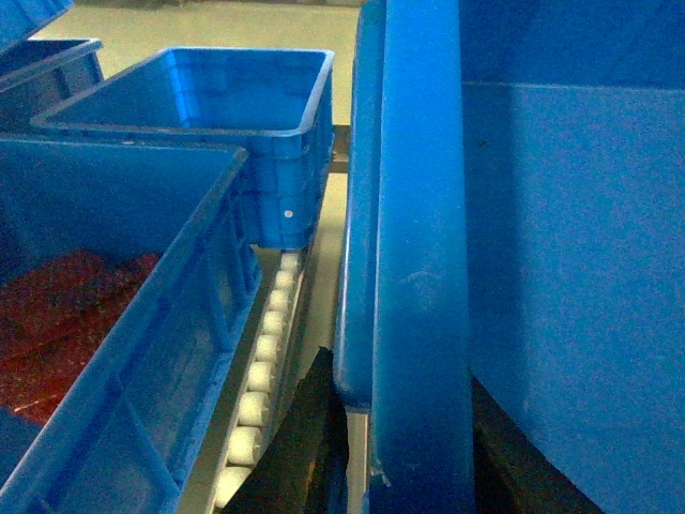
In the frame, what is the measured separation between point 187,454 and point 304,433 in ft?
1.063

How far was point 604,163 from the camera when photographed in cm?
25.9

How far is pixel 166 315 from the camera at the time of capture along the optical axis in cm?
29.9

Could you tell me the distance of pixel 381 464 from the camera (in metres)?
0.064

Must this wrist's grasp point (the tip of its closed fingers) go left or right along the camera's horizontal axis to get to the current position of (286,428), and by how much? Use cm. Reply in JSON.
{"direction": "left", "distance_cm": 2.0}

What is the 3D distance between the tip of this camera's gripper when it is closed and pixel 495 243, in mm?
169

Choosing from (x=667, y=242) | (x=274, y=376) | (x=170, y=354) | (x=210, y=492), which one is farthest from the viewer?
(x=274, y=376)

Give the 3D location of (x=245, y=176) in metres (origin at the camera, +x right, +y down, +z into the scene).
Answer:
(-0.116, -0.099, 0.471)

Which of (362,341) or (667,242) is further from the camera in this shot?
(667,242)

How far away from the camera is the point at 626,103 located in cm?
28.0

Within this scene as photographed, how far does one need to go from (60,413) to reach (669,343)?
1.043 ft

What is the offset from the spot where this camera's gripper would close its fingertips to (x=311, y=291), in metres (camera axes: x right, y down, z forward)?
(-0.063, 0.011, 0.479)

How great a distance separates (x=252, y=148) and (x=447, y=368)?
45.7cm

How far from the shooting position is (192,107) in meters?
0.855

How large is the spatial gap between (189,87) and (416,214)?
90.2cm

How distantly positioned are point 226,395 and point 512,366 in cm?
29.1

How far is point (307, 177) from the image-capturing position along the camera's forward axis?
533 millimetres

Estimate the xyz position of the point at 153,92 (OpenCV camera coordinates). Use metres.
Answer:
(-0.366, -0.322, 0.793)

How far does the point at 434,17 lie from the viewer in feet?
0.311

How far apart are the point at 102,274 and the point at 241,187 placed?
0.195 meters

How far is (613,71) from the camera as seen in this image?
10.89 inches

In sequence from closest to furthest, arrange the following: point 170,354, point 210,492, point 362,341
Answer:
point 362,341, point 170,354, point 210,492

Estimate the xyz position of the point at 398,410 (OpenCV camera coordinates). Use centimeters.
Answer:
(0.7, 2.2, 6.6)

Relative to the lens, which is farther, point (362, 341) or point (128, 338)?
point (128, 338)

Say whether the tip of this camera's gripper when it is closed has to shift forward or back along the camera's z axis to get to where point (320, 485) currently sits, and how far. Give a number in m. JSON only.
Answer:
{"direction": "back", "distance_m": 0.026}

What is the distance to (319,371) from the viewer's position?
0.089m

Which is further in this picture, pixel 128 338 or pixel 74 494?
pixel 128 338
